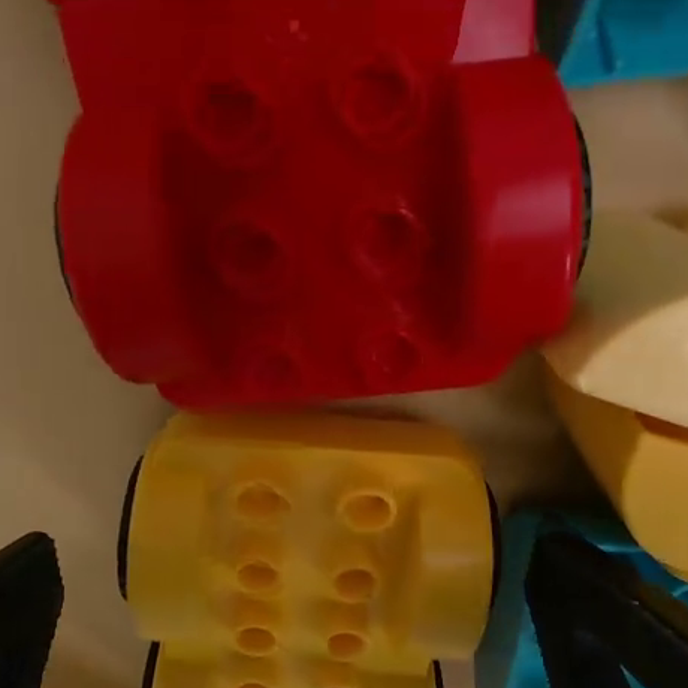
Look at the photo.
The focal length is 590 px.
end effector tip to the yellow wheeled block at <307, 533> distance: 0.9 centimetres
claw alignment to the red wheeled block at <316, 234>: right by 0.2 centimetres / up by 5.5 centimetres
